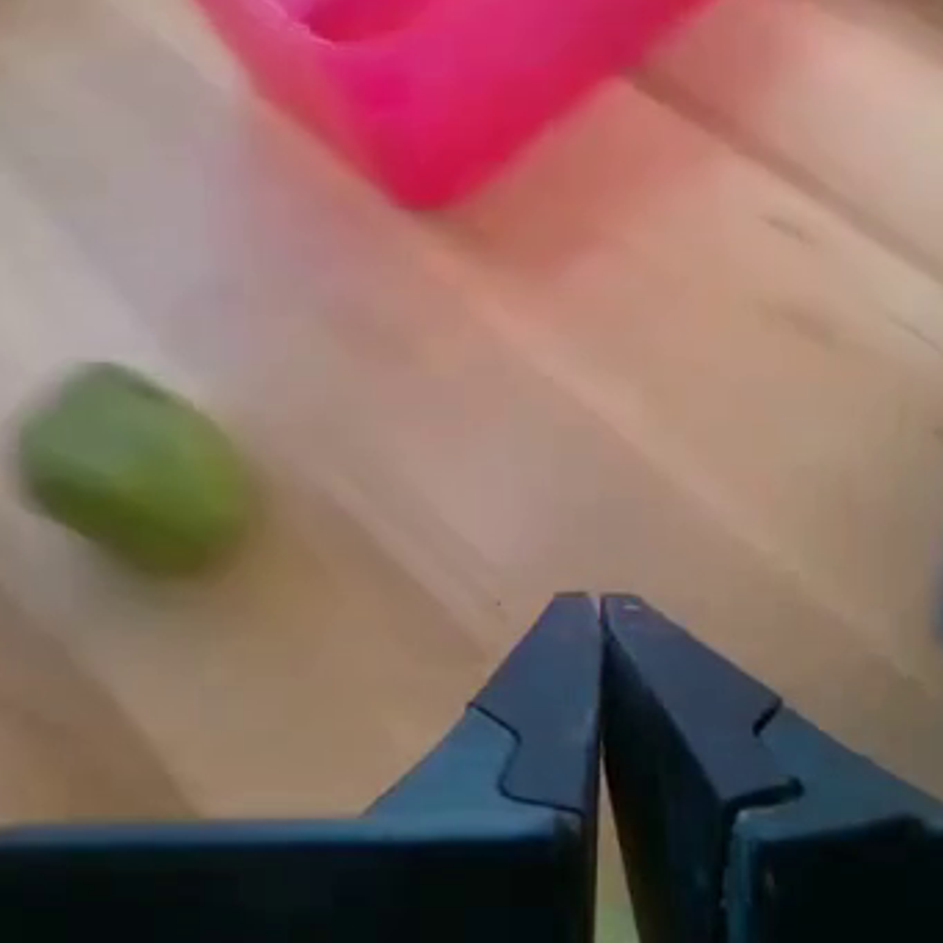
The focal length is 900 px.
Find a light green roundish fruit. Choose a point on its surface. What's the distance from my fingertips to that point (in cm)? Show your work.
Where the fingertips would meet: at (612, 630), depth ≈ 10.9 cm
Light green roundish fruit: at (131, 465), depth ≈ 20.2 cm
Ahead = object depth - fingertip depth = 20.2 - 10.9 = 9.3 cm
Right of the fingertips ≈ -10.0 cm
Down from the fingertips ≈ -2.1 cm
Distance = √(ahead² + right² + down²) = √(9.3² + (-10.0)² + (-2.1)²) = 13.8 cm
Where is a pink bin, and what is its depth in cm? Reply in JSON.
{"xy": [427, 64], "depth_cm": 21.6}
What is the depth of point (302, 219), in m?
0.272
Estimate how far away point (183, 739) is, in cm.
21.1
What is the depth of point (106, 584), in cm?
23.1
